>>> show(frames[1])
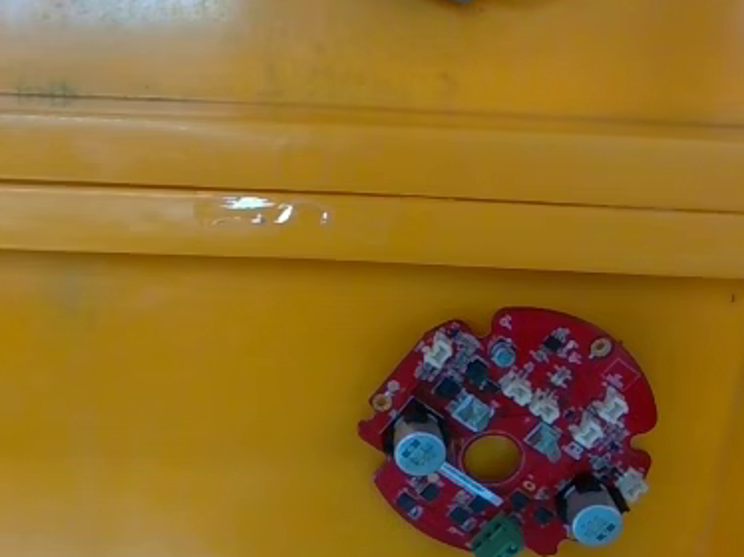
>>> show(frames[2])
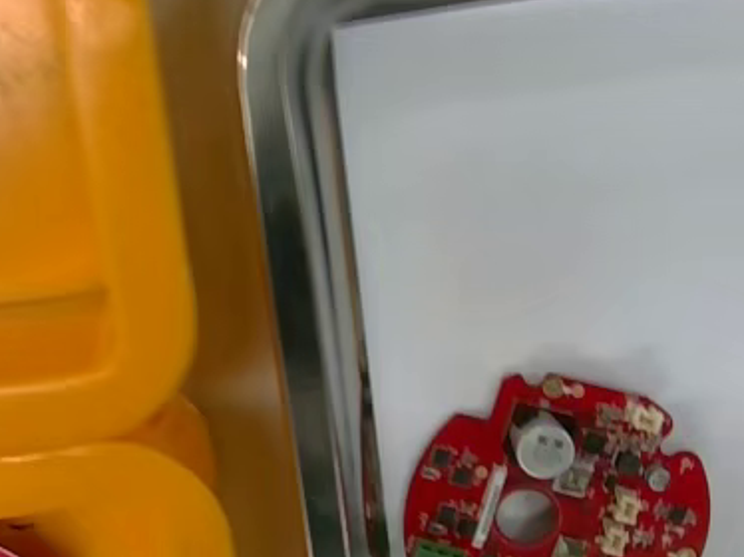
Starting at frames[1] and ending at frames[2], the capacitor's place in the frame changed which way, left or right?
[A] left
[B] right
[B] right
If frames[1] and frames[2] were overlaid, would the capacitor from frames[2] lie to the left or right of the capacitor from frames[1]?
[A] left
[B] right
[B] right
